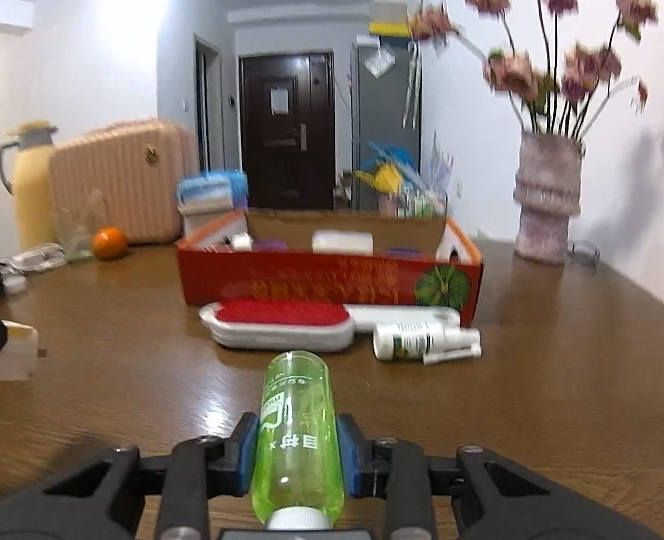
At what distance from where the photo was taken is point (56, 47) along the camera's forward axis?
2.344m

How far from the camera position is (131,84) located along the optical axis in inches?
98.46

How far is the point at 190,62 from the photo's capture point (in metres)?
3.122

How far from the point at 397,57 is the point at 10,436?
334.2 centimetres

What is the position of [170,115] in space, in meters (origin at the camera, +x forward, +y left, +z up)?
(2.839, 1.268, 1.306)

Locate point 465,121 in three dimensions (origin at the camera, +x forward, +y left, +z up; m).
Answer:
(1.861, -0.695, 0.786)

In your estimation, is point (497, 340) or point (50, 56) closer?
point (497, 340)

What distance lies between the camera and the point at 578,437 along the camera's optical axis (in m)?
0.230

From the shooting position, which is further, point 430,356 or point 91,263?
point 91,263

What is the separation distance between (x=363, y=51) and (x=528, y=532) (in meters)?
3.372

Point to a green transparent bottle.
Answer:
(296,439)

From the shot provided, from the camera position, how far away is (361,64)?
9.496 feet

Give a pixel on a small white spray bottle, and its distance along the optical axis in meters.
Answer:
[423,341], 0.323 meters

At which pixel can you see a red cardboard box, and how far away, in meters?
(327, 278), 0.398 meters

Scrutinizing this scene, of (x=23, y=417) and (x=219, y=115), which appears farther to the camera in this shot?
(x=219, y=115)

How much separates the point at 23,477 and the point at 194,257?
285 mm

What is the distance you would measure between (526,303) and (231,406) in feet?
1.282

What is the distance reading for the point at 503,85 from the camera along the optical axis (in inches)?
19.80

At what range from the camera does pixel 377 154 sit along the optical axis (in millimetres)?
3021

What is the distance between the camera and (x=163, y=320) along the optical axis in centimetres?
39.7
